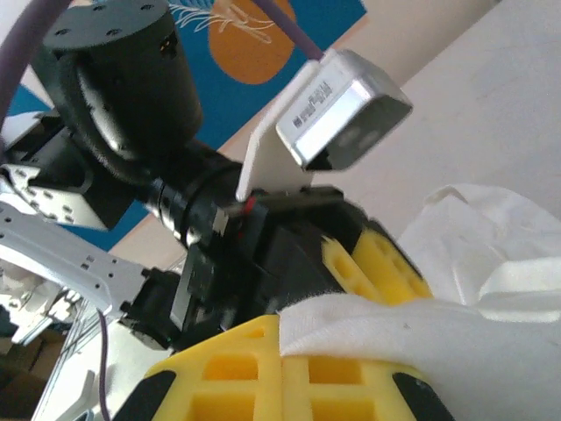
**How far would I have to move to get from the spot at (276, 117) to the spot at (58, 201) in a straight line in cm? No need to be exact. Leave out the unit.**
15

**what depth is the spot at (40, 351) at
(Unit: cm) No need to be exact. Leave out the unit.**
226

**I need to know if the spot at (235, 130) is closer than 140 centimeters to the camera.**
Yes

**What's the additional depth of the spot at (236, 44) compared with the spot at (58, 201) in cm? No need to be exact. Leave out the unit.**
40

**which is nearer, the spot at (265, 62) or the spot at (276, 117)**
spot at (276, 117)

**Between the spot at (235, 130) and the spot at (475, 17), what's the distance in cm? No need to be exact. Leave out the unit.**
51

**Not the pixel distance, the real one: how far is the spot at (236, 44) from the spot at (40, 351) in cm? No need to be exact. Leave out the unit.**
255

